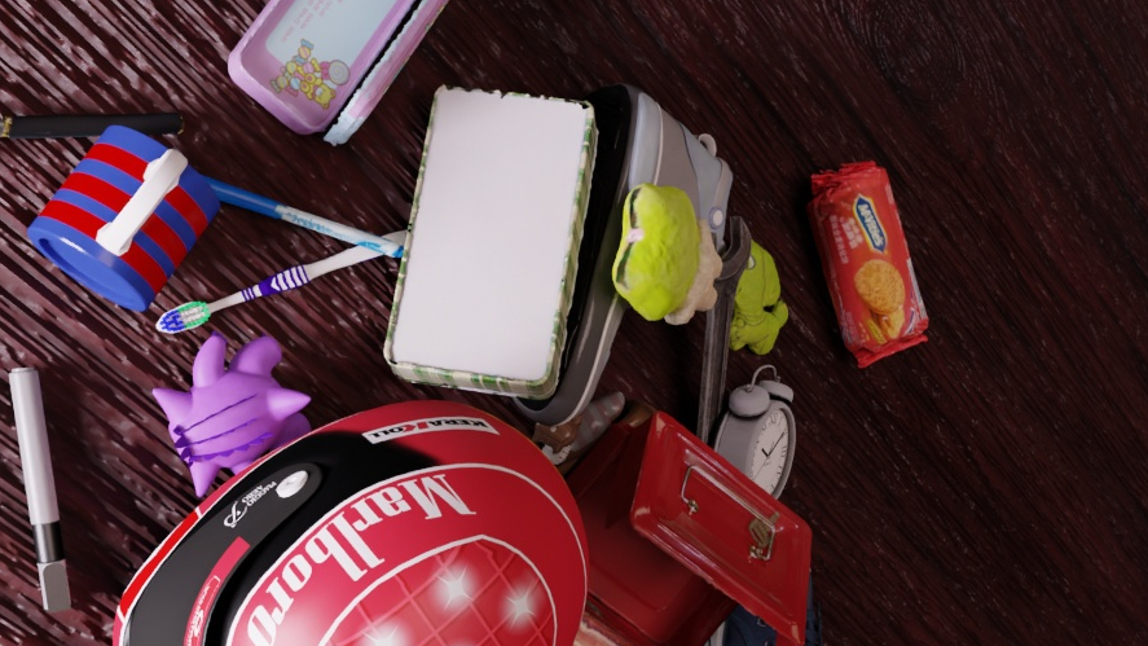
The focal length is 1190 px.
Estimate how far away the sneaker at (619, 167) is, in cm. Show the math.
Edges: (635, 86), (553, 423)
Actual size across the view ~ 26.0 cm
Size in pixels = sqrt((635 - 553)**2 + (423 - 86)**2) = 347 px
Distance from the camera = focal length * actual size / size in pixels = 1190 * 26.0 / 347 = 89.2 cm
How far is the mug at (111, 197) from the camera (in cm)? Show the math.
Edges: (165, 145), (68, 275)
Actual size across the view ~ 9.1 cm
Size in pixels = sqrt((165 - 68)**2 + (275 - 145)**2) = 162 px
Distance from the camera = focal length * actual size / size in pixels = 1190 * 9.1 / 162 = 66.8 cm
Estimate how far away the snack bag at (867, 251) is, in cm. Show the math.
Edges: (841, 166), (893, 354)
Actual size across the view ~ 17.0 cm
Size in pixels = sqrt((893 - 841)**2 + (354 - 166)**2) = 195 px
Distance from the camera = focal length * actual size / size in pixels = 1190 * 17.0 / 195 = 103.7 cm
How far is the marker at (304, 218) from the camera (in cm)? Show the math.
Edges: (210, 187), (402, 253)
Actual size across the view ~ 13.0 cm
Size in pixels = sqrt((402 - 210)**2 + (253 - 187)**2) = 203 px
Distance from the camera = focal length * actual size / size in pixels = 1190 * 13.0 / 203 = 76.2 cm
